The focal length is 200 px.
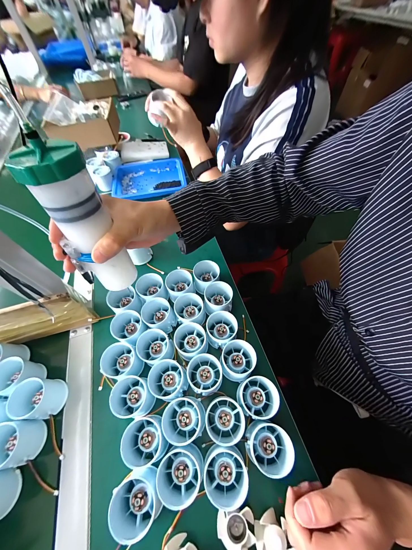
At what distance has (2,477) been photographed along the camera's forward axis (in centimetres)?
27.0

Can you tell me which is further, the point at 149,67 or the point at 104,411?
the point at 149,67

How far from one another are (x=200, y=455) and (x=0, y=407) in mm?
303

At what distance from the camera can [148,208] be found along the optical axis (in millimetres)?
276

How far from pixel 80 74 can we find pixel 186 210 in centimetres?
147.1

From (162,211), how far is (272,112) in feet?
1.065

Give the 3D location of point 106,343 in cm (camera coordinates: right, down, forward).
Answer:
(-18.1, 12.4, 36.7)

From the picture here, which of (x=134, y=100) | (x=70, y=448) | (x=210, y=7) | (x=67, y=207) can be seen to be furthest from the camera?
(x=134, y=100)

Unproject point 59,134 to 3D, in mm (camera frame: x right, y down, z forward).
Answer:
(-458, -440, 631)

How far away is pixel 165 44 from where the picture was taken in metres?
1.452

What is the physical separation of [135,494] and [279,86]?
0.698 meters

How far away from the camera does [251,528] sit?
23.7 cm

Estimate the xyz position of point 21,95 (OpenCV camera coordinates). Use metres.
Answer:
(-0.944, -0.918, 1.032)

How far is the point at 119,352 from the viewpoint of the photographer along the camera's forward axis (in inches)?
13.89

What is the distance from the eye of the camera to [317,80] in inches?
15.31

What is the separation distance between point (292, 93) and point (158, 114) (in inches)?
10.98

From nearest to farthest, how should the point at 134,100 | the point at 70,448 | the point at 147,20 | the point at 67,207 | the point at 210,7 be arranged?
the point at 67,207
the point at 70,448
the point at 210,7
the point at 134,100
the point at 147,20

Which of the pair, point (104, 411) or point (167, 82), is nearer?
point (104, 411)

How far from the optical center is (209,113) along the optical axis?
34.93 inches

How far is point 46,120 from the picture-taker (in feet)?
2.053

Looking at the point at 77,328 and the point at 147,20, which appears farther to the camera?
the point at 147,20

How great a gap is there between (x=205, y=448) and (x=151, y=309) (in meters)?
0.229

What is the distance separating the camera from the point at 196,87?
1.121 metres
